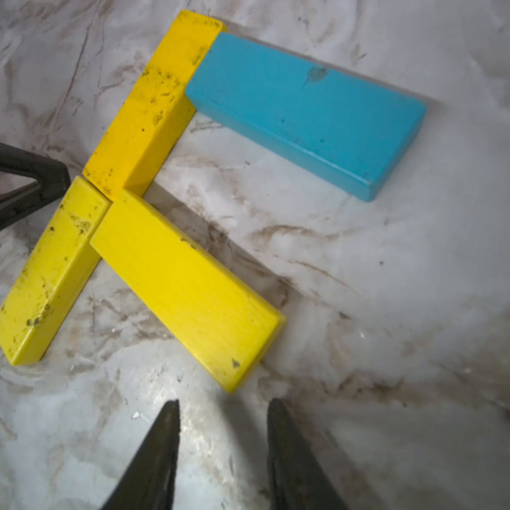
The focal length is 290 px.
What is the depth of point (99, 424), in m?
0.129
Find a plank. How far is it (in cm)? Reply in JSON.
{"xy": [63, 259], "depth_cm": 13.7}
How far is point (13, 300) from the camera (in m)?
0.146
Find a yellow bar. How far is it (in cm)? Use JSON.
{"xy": [213, 312], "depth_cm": 10.1}
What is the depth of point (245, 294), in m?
0.098
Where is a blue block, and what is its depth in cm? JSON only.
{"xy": [332, 121], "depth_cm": 9.7}
